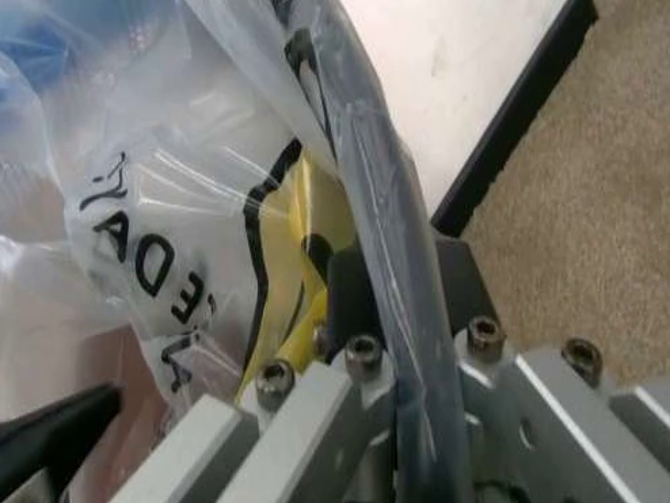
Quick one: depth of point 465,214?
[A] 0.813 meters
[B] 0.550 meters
B
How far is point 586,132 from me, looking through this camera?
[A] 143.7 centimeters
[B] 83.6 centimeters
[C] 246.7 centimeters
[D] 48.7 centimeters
D
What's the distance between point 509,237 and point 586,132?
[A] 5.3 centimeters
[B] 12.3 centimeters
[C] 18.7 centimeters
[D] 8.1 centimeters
B
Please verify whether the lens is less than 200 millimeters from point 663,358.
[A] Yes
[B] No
B
